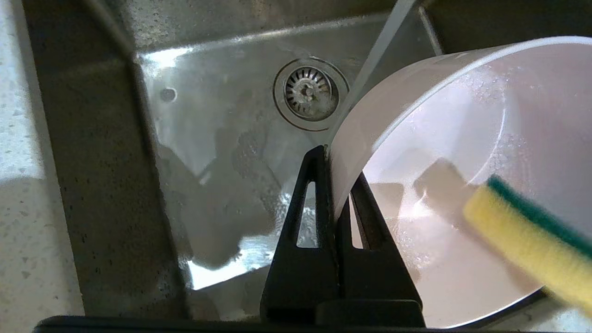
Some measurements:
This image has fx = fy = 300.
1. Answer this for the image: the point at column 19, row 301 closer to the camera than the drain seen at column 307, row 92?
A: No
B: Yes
B: Yes
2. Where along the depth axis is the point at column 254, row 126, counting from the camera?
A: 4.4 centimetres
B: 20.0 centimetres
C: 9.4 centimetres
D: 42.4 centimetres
D: 42.4 centimetres
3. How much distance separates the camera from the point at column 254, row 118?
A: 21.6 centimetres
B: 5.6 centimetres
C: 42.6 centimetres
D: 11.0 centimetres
C: 42.6 centimetres
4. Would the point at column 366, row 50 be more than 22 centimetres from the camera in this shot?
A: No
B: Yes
B: Yes
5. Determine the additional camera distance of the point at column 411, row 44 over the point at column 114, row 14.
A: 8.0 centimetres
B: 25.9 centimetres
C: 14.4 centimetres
C: 14.4 centimetres
